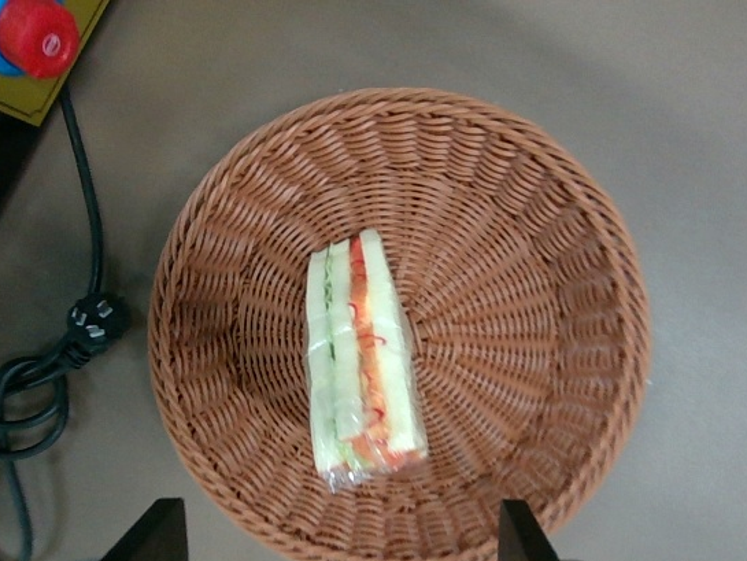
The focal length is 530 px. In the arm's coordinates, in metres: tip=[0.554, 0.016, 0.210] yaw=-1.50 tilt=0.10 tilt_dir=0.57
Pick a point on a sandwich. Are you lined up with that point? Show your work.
Sandwich: at (361, 360)
Spot straight below the gripper: (367, 436)
Error right in the picture: about -0.005 m
Error up in the picture: about 0.032 m
Picture right, in the arm's axes = (cos(yaw), sin(yaw)) = (cos(-1.50), sin(-1.50)) = (0.071, -0.997)
Picture up, in the arm's axes = (-sin(yaw), cos(yaw)) = (0.997, 0.071)
Move = error right * picture right + error up * picture up = -0.005 * (0.071, -0.997) + 0.032 * (0.997, 0.071) = (0.032, 0.007) m
Goal = tip + move = (0.554, 0.016) + (0.032, 0.007) = (0.586, 0.023) m
Distance to move = sqrt(0.032^2 + 0.007^2) = 0.033 m
Lined up (within 0.02 m)? 0.033 >= 0.02, so no
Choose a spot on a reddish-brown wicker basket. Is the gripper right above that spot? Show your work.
Reddish-brown wicker basket: at (535, 276)
Spot straight below the gripper: (367, 436)
Error right in the picture: about 0.101 m
Error up in the picture: about 0.076 m
Picture right, in the arm's axes = (cos(yaw), sin(yaw)) = (cos(-1.50), sin(-1.50)) = (0.071, -0.997)
Picture up, in the arm's axes = (-sin(yaw), cos(yaw)) = (0.997, 0.071)
Move = error right * picture right + error up * picture up = 0.101 * (0.071, -0.997) + 0.076 * (0.997, 0.071) = (0.083, -0.095) m
Goal = tip + move = (0.554, 0.016) + (0.083, -0.095) = (0.637, -0.079) m
Distance to move = sqrt(0.083^2 + (-0.095)^2) = 0.126 m
Lined up (within 0.02 m)? 0.126 >= 0.02, so no
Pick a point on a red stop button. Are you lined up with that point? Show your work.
Red stop button: at (26, 28)
Spot straight below the gripper: (367, 436)
Error right in the picture: about -0.178 m
Error up in the picture: about 0.205 m
Picture right, in the arm's axes = (cos(yaw), sin(yaw)) = (cos(-1.50), sin(-1.50)) = (0.071, -0.997)
Picture up, in the arm's axes = (-sin(yaw), cos(yaw)) = (0.997, 0.071)
Move = error right * picture right + error up * picture up = -0.178 * (0.071, -0.997) + 0.205 * (0.997, 0.071) = (0.192, 0.192) m
Goal = tip + move = (0.554, 0.016) + (0.192, 0.192) = (0.746, 0.208) m
Distance to move = sqrt(0.192^2 + 0.192^2) = 0.272 m
Lined up (within 0.02 m)? 0.272 >= 0.02, so no
